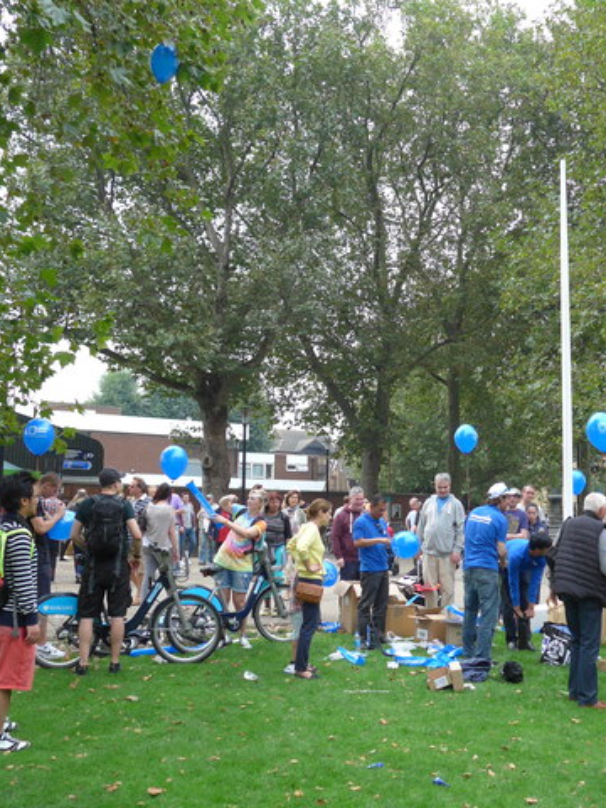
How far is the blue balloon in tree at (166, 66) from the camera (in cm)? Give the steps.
Opposite edges: (162, 43), (162, 84)
Real size ≈ 32.5 cm
Apparent size = 84 - 43 = 41 px
Focal length ≈ 900 px
Distance = focal length * real size / apparent size = 900 * 32.5 / 41 = 713.4 cm
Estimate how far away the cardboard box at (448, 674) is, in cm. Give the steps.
Opposite edges: (427, 676), (464, 676)
Real size ≈ 35.7 cm
Apparent size = 464 - 427 = 37 px
Distance = focal length * real size / apparent size = 900 * 35.7 / 37 = 868.4 cm
